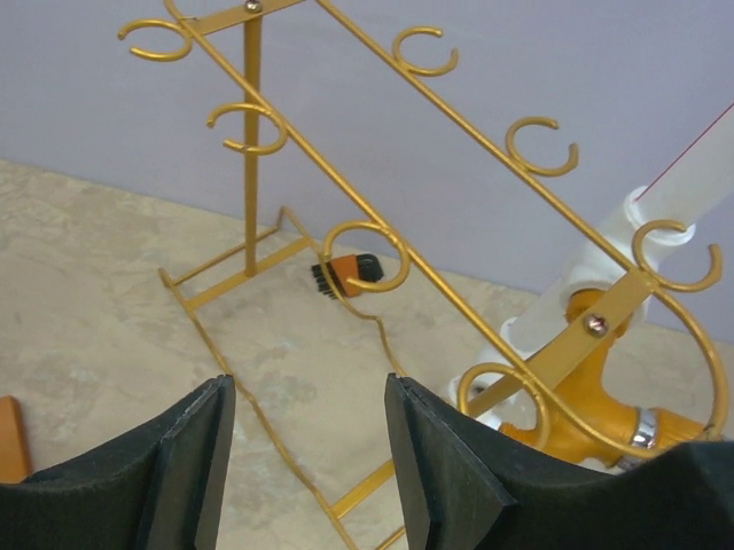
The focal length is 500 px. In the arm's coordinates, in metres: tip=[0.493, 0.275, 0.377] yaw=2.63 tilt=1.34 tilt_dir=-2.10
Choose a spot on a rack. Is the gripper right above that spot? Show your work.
Rack: at (532, 375)
Spot straight below the gripper: (277, 549)
Offset right in the image: about 0.090 m
Offset up in the image: about 0.025 m
Image right, in the arm's axes = (cos(yaw), sin(yaw)) = (cos(2.63), sin(2.63)) = (-0.872, 0.490)
Image up, in the arm's axes = (-sin(yaw), cos(yaw)) = (-0.490, -0.872)
Move = offset right * image right + offset up * image up = 0.090 * (-0.872, 0.490) + 0.025 * (-0.490, -0.872) = (-0.091, 0.022) m
Goal = tip + move = (0.493, 0.275) + (-0.091, 0.022) = (0.402, 0.297) m
Length of the move = sqrt((-0.091)^2 + 0.022^2) = 0.094 m
Lined up (within 0.02 m)? 0.094 >= 0.02, so no
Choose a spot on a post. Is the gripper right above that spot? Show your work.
Post: at (252, 25)
Spot straight below the gripper: (277, 549)
Offset right in the image: about -0.030 m
Offset up in the image: about 0.213 m
Image right, in the arm's axes = (cos(yaw), sin(yaw)) = (cos(2.63), sin(2.63)) = (-0.872, 0.490)
Image up, in the arm's axes = (-sin(yaw), cos(yaw)) = (-0.490, -0.872)
Move = offset right * image right + offset up * image up = -0.030 * (-0.872, 0.490) + 0.213 * (-0.490, -0.872) = (-0.078, -0.200) m
Goal = tip + move = (0.493, 0.275) + (-0.078, -0.200) = (0.415, 0.075) m
Length of the move = sqrt((-0.078)^2 + (-0.200)^2) = 0.215 m
Lined up (within 0.02 m)? 0.215 >= 0.02, so no
